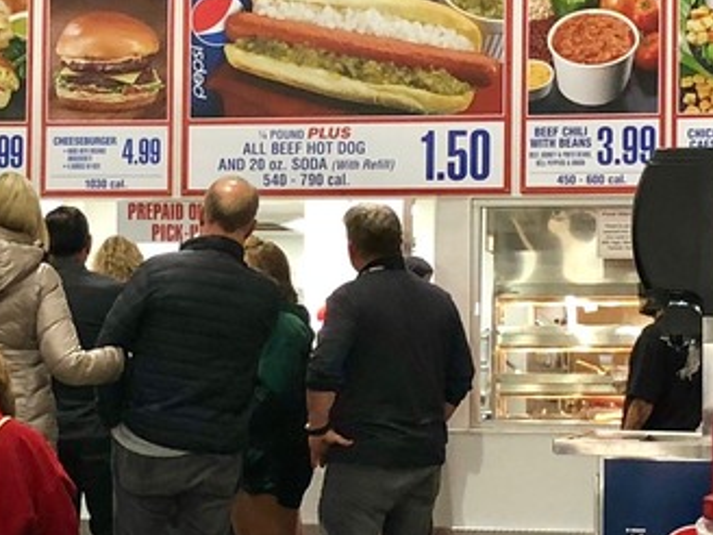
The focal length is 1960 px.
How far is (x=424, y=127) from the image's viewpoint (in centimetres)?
892

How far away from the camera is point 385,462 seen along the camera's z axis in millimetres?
6139

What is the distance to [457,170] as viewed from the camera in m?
8.90

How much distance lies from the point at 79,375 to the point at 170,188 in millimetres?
3422

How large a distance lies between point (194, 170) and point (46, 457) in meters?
4.76

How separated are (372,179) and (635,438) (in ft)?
9.18

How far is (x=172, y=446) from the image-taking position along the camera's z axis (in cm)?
576

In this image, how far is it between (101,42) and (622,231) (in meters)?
2.63

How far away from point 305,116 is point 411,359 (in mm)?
2899

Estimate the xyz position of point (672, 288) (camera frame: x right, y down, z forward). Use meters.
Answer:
(0.99, 0.07, 6.27)

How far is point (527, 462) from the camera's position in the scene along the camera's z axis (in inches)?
366

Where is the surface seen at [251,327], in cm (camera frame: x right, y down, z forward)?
(-32, 18, 588)

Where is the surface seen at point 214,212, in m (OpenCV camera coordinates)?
(-0.43, -0.17, 5.97)

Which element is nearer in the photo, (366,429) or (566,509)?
(366,429)

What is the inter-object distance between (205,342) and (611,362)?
4.34 meters

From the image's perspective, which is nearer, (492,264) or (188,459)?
(188,459)

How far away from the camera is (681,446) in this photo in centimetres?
618

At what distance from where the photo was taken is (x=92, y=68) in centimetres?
905

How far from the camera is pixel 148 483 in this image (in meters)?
5.79

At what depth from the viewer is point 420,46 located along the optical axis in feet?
29.3

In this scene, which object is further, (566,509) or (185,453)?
(566,509)
